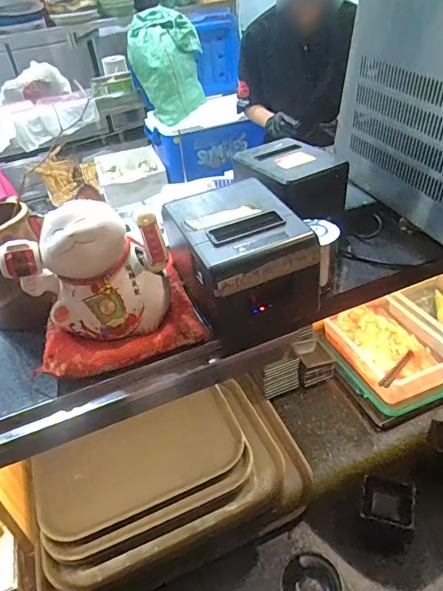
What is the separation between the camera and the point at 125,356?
528mm

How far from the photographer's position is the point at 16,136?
7.469 feet

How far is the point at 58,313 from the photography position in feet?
1.742

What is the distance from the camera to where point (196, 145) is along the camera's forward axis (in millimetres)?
2284

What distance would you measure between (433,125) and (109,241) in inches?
17.93

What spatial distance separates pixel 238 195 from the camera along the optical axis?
58.1 centimetres

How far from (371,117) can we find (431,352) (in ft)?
1.623

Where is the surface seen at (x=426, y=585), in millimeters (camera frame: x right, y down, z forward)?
(287, 404, 607)

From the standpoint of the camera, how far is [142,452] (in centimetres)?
76.3

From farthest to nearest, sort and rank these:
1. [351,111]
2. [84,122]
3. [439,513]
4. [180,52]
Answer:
[84,122], [180,52], [351,111], [439,513]

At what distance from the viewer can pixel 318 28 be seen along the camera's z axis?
4.553ft

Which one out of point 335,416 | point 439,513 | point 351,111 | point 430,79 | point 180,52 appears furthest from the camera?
point 180,52

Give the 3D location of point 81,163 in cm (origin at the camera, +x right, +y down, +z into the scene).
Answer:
(-79.9, -75.4, 248.0)

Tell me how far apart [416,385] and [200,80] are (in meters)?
2.241

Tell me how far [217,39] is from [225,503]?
2413 millimetres

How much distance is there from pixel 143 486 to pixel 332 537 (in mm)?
312

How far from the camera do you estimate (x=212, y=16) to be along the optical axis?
98.04 inches

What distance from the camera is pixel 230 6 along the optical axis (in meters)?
2.445

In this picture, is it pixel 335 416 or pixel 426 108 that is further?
pixel 335 416

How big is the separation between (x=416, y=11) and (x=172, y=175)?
1.931 metres

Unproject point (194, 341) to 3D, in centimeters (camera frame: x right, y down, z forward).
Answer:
(-3.4, 5.8, 54.6)

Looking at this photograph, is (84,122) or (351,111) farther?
(84,122)

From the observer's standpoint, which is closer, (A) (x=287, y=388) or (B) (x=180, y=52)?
(A) (x=287, y=388)
